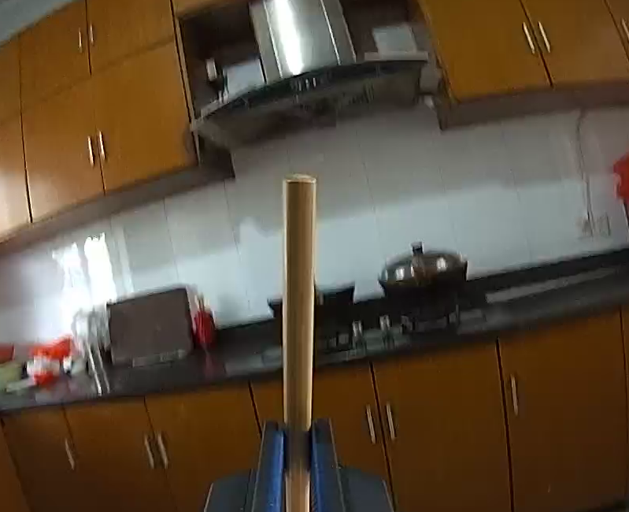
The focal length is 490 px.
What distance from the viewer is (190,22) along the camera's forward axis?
175.5 centimetres

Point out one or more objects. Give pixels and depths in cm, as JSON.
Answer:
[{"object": "steel range hood", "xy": [302, 30], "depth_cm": 165.7}]

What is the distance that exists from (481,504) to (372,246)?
1.06 m

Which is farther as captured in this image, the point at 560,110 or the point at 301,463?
the point at 560,110

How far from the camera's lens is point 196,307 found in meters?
2.02

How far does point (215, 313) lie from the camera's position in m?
2.04

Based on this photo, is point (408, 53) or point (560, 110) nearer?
point (408, 53)

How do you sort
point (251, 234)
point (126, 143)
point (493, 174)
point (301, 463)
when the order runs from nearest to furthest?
point (301, 463)
point (126, 143)
point (493, 174)
point (251, 234)

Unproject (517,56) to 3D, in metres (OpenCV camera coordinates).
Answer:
(0.703, -0.711, 1.496)

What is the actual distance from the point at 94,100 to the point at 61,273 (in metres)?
0.92

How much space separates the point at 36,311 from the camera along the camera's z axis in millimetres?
2224

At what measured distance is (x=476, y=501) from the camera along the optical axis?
1.31m

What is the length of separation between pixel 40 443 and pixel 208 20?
180.0 centimetres

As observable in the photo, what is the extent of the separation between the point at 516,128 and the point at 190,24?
137.5 cm

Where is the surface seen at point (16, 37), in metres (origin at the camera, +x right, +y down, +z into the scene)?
(-1.385, -1.090, 1.835)

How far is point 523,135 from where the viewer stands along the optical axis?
6.041 feet

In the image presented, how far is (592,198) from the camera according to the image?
178.3cm

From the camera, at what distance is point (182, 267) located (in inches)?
81.73
